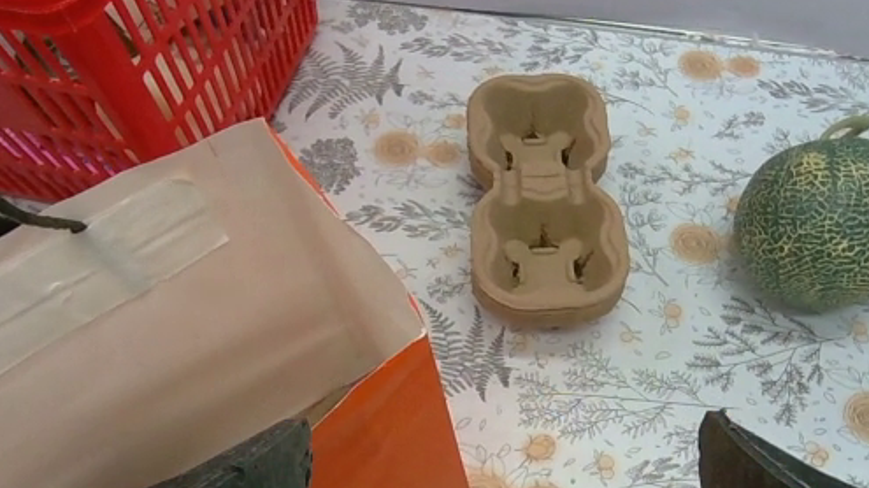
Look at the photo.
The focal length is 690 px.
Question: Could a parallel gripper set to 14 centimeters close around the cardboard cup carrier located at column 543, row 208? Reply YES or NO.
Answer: YES.

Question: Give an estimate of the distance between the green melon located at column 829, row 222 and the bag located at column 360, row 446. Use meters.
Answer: My estimate is 0.332 meters.

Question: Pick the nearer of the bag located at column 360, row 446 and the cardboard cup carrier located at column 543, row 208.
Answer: I'd say the bag.

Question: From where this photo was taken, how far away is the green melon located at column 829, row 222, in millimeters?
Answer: It's 422 millimeters away.

